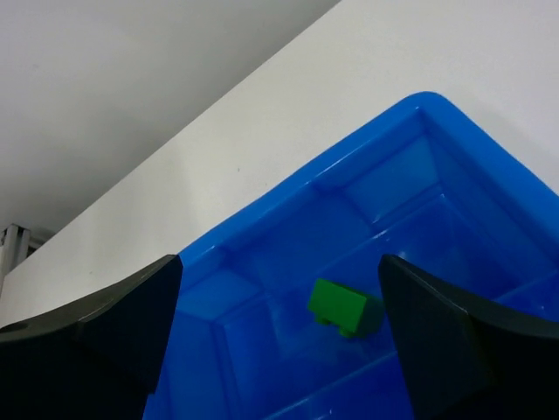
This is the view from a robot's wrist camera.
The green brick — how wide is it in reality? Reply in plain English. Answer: Maybe 1.0 inches.
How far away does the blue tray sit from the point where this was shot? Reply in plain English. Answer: Close to 8.2 inches.
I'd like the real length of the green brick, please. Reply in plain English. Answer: I'd say 1.7 inches.
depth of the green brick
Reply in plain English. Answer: Looks like 7.5 inches.
